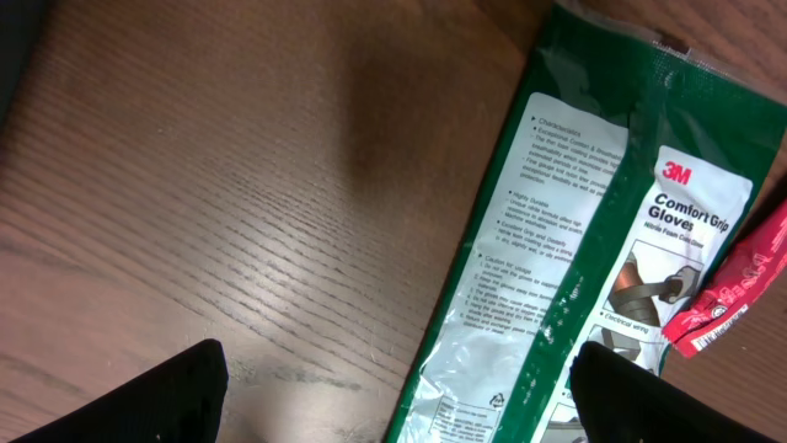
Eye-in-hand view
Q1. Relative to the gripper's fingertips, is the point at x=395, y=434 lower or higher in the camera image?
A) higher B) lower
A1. B) lower

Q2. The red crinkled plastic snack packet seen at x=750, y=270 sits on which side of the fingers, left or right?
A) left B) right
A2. B) right

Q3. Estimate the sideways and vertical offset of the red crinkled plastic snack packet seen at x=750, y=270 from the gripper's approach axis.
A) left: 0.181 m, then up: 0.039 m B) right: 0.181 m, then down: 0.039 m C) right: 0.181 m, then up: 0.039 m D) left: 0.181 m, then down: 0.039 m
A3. B) right: 0.181 m, then down: 0.039 m

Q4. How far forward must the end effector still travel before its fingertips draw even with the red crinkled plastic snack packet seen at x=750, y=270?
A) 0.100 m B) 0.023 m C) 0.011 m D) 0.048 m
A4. A) 0.100 m

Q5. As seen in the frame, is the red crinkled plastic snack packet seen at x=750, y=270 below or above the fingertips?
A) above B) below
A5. A) above

